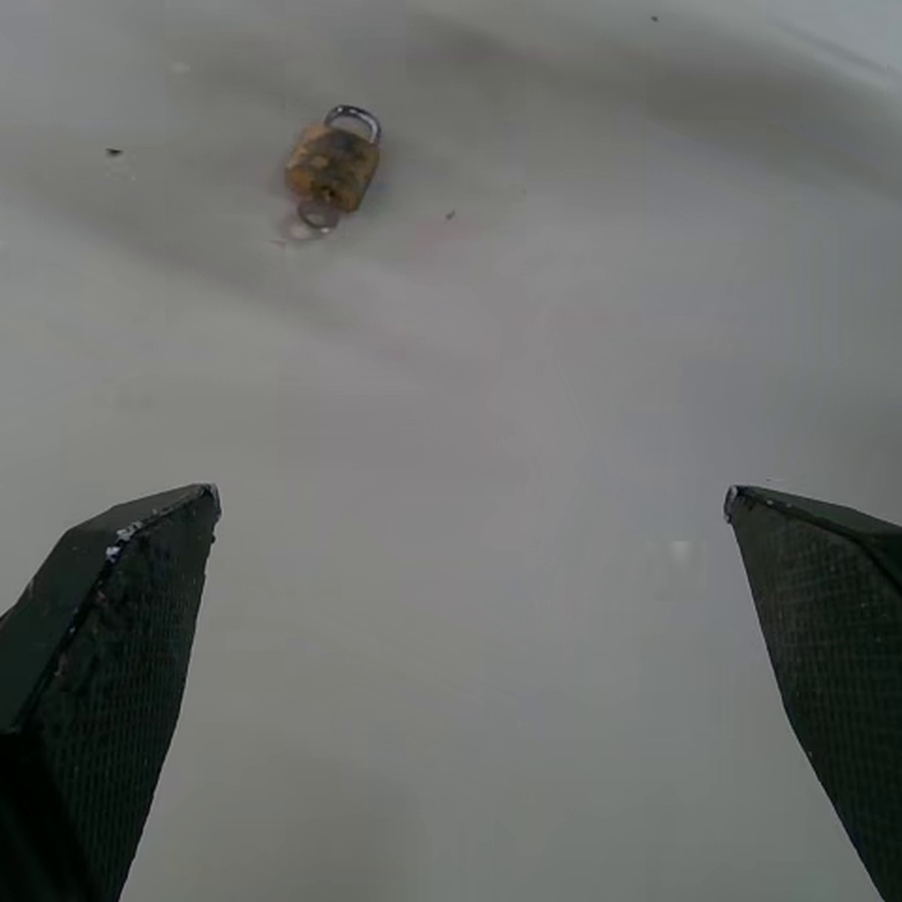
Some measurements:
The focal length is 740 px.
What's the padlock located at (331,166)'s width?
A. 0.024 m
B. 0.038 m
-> A
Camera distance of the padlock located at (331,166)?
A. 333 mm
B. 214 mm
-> B
